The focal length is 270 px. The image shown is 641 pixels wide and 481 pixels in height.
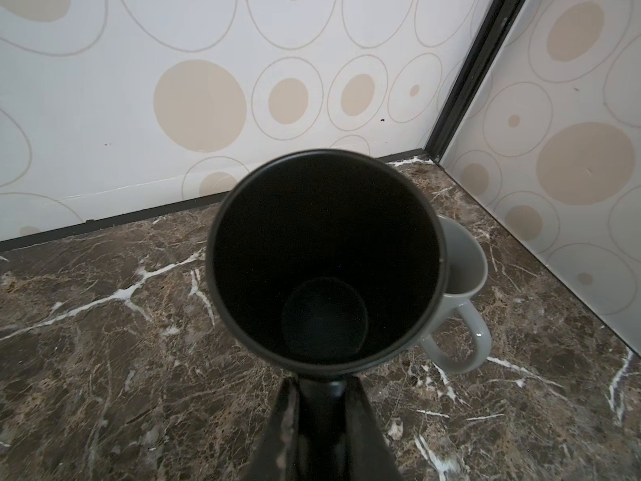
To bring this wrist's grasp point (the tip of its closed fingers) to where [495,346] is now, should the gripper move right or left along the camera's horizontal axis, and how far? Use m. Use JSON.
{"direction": "right", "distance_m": 0.193}

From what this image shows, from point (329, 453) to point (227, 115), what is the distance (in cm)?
36.3

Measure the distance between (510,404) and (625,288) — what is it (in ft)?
0.87

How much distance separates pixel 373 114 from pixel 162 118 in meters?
0.31

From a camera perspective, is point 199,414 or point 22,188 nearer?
point 199,414

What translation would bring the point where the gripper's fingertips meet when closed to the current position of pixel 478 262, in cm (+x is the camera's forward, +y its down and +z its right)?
(12.2, -3.5, 12.8)

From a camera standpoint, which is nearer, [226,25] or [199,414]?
[199,414]

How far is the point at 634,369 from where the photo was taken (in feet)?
0.98

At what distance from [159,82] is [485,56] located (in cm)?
46.4

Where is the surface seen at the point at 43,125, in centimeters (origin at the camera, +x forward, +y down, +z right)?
(26.8, -10.8, -27.8)

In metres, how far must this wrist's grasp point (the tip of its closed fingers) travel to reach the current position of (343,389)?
0.02

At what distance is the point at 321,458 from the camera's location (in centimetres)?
6.1

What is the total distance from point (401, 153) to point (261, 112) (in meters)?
0.29

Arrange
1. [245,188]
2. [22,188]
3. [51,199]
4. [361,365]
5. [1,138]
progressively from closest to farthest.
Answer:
[361,365]
[245,188]
[1,138]
[22,188]
[51,199]

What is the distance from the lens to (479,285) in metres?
0.20

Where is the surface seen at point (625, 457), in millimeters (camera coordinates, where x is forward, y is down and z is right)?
(245, 186, 280)

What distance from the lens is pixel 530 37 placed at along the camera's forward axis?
387 millimetres

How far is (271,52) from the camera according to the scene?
1.034ft

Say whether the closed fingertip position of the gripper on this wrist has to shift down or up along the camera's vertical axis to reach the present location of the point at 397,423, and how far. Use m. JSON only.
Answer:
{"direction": "down", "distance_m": 0.101}

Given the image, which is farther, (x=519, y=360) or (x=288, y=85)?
(x=288, y=85)

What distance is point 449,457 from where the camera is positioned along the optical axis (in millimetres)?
228

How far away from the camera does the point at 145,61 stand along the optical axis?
270 mm

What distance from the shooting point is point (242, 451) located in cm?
21.3

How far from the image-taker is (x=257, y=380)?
244mm

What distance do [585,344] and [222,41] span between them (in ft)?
1.69

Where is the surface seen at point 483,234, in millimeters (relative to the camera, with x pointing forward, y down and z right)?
(397, -8, 240)

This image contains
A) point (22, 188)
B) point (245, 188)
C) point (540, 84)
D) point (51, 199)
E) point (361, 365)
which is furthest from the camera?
point (540, 84)
